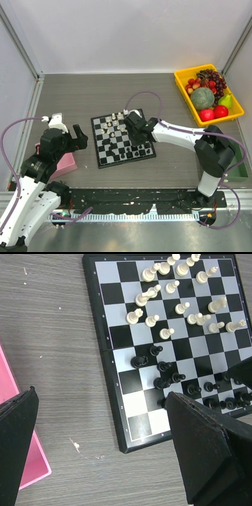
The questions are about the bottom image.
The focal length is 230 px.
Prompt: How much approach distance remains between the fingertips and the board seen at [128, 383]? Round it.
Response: roughly 11 cm

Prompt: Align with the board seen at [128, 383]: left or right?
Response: right

